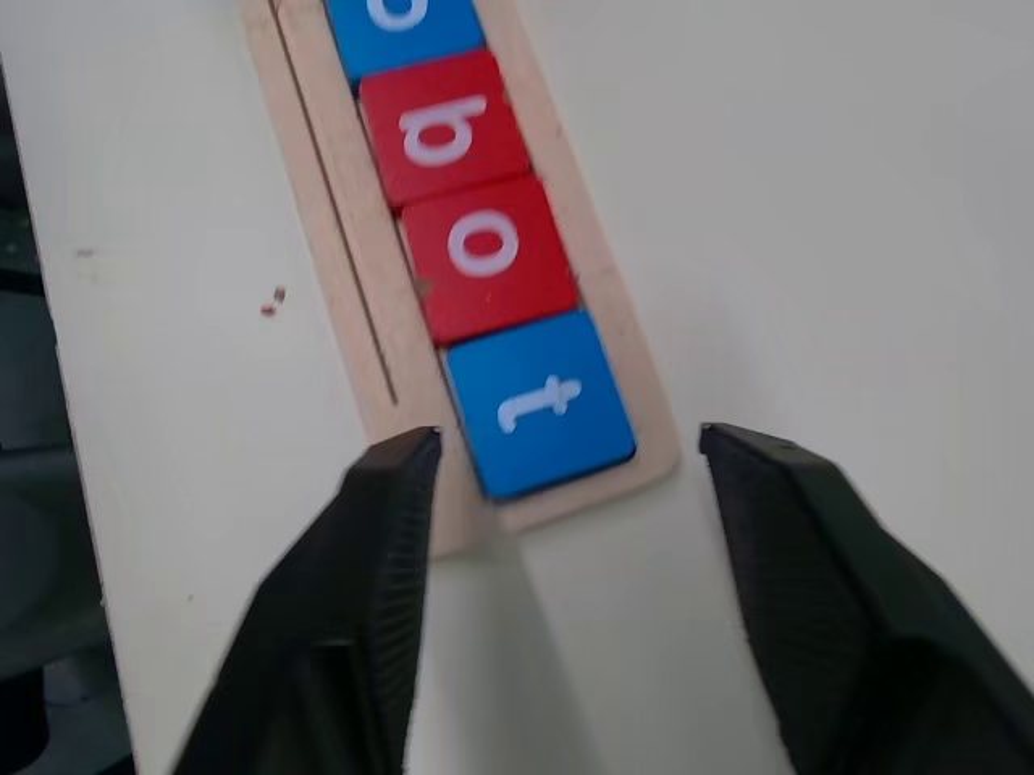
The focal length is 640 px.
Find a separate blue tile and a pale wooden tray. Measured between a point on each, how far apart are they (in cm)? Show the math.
Separate blue tile: at (537, 391), depth ≈ 13.2 cm
Pale wooden tray: at (390, 354), depth ≈ 14.0 cm
Difference across the image ≈ 3.3 cm
Depth difference = 14.0 - 13.2 = 0.8 cm
Straight-line distance = √(difference across the image² + depth difference²) = √(3.3² + 0.8²) = 3.4 cm
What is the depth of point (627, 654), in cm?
13.5
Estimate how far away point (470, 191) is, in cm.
13.9
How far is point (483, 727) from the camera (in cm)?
13.3
